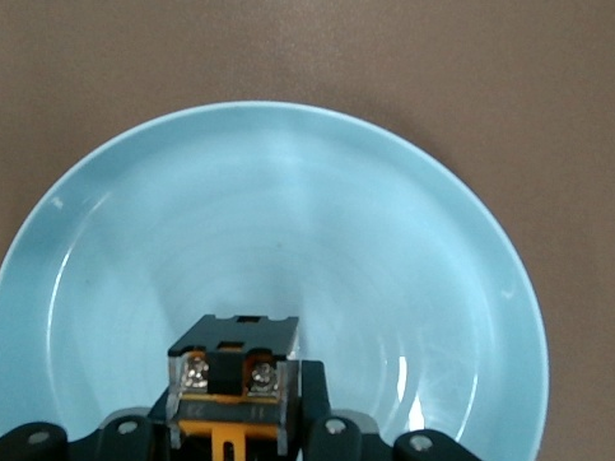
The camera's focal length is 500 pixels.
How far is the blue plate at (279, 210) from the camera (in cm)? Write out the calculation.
Physical size ≈ 17.0 cm
Edges: (6, 255), (537, 307)
Size in pixels = √((537 − 6)² + (307 − 255)²) = 534 px
Depth = focal length × physical size ÷ size in pixels = 500 × 17.0 ÷ 534 = 15.9 cm
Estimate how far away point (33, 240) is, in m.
0.162
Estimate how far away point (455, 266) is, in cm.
16.5
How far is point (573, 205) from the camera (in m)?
0.168
